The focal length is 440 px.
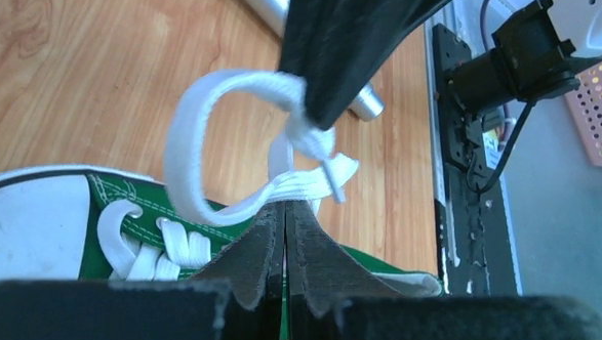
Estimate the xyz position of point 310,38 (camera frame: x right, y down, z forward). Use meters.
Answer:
(0.002, -0.024, 0.078)

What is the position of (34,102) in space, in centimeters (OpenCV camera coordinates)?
(-14.6, -3.7, 23.6)

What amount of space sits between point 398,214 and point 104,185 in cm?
26.2

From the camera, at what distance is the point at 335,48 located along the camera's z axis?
3.01 inches

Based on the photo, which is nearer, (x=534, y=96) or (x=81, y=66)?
(x=81, y=66)

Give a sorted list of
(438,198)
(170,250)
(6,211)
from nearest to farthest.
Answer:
(6,211) → (170,250) → (438,198)

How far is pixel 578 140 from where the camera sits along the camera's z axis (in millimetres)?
760

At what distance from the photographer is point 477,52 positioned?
0.618 metres

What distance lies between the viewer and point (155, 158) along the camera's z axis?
270 millimetres

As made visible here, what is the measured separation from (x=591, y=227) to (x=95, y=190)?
699mm

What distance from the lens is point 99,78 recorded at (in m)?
0.263

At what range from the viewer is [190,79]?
305 mm

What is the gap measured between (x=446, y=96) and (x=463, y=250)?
175mm

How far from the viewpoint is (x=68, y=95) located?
0.248 m

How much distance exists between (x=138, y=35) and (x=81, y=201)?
140 mm

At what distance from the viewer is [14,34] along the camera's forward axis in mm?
240

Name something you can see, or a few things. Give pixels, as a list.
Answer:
- white lace (304, 186)

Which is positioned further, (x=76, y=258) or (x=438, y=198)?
(x=438, y=198)
